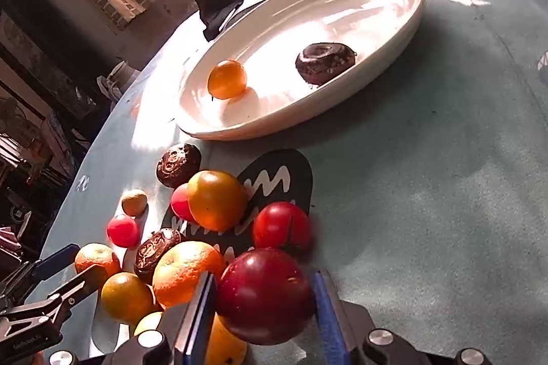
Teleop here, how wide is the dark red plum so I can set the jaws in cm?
Approximately 3.5 centimeters.
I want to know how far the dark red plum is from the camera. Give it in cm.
Approximately 10.4 centimeters.
